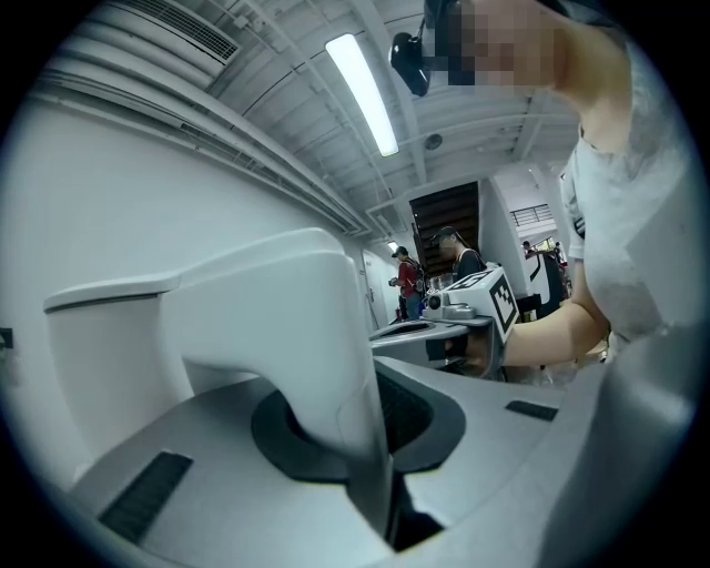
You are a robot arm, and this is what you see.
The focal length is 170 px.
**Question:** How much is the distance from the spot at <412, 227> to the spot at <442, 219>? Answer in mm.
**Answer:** 751 millimetres.

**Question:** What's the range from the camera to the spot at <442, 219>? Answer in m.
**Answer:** 2.711 metres.

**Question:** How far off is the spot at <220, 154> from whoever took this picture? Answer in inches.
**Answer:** 39.2 inches.

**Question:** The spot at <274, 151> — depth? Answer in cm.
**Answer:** 109.2 centimetres.

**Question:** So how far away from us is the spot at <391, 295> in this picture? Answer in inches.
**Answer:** 184.0 inches.

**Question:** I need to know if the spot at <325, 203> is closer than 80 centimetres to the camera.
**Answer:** Nope.

